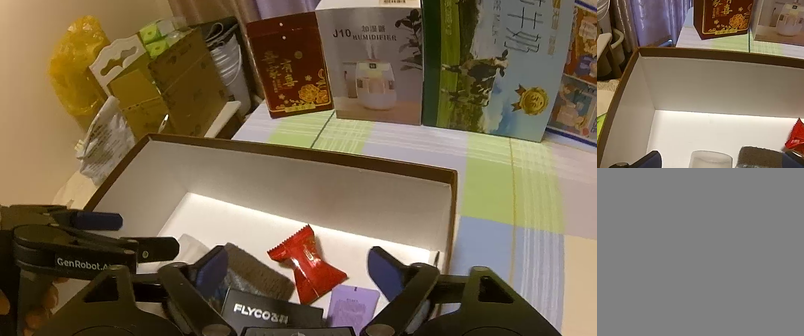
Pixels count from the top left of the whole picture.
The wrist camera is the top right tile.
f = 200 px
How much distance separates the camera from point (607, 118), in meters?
about 0.154 m

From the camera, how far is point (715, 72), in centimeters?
about 22.5 cm

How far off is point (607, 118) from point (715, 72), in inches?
about 5.0 in

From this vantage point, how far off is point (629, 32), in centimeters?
about 142.8 cm

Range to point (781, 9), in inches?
about 13.9 in

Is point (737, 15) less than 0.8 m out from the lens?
yep

